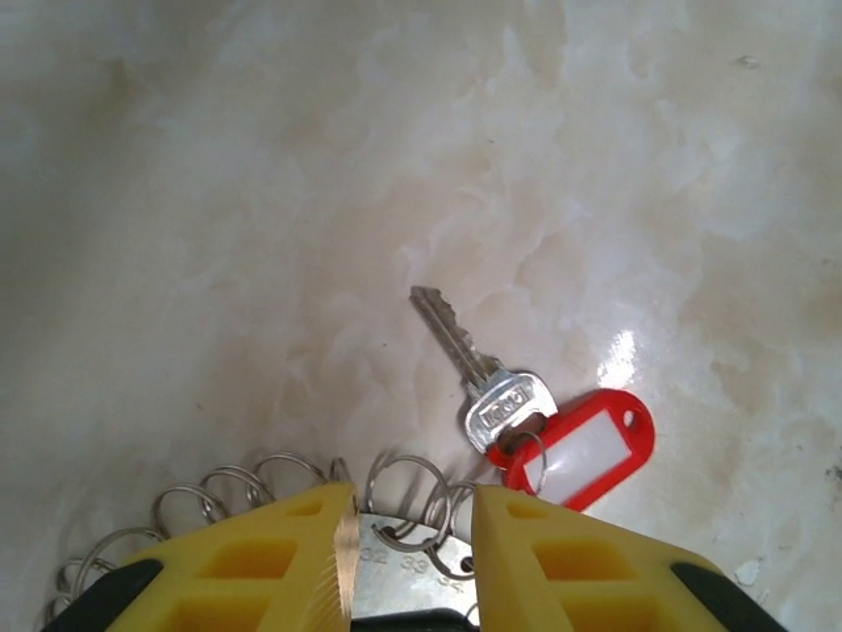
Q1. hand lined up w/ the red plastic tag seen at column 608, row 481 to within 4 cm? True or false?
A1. false

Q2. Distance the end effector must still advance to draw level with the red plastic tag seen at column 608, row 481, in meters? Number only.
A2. 0.034

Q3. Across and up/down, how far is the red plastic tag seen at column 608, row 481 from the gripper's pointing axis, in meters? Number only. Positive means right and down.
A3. 0.050, 0.025

